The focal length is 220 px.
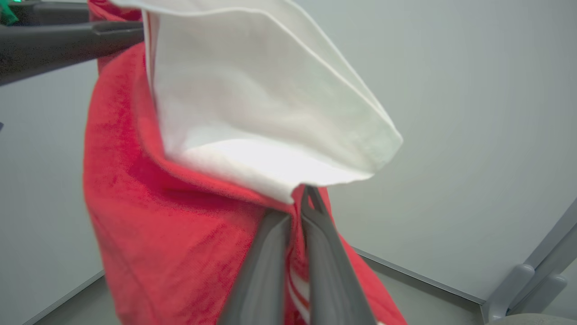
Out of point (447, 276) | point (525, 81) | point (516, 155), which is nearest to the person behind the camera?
point (525, 81)

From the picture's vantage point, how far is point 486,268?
53.3cm

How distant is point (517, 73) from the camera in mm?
383

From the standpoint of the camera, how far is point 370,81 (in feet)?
1.639

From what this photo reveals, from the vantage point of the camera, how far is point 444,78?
0.438m

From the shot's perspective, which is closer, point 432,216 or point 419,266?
point 432,216

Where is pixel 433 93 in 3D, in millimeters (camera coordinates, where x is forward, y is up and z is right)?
(456, 144, 306)

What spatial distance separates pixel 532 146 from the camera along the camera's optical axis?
41.2 cm

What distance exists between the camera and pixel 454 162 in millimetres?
487

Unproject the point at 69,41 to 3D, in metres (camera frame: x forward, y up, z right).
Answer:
(0.104, 0.061, -0.110)

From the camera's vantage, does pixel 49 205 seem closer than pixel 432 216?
Yes

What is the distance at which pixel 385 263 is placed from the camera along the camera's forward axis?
2.185ft

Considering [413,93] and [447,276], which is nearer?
[413,93]

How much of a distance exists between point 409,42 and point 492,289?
649mm

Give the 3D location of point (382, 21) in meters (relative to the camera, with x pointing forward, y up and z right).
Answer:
(0.442, 0.288, 0.194)

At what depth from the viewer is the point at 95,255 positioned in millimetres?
521

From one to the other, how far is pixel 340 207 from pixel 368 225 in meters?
0.093

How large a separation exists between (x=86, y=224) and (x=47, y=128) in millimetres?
230

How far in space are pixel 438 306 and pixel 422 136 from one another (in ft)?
1.685

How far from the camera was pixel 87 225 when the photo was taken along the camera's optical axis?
1.587 ft

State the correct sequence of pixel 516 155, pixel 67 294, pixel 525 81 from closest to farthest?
pixel 525 81 < pixel 516 155 < pixel 67 294

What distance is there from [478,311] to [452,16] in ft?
2.490

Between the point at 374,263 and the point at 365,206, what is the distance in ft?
0.774
